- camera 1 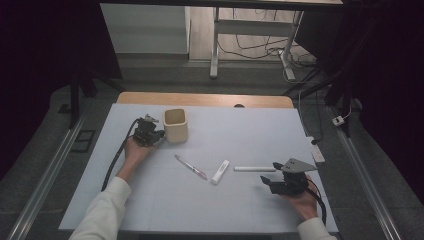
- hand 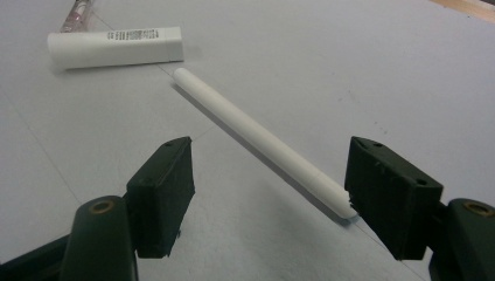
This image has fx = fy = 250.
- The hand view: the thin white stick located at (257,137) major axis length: 143mm
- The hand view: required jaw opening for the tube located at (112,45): 23mm
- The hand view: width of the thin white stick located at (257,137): 12mm
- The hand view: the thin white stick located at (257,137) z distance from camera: 150mm
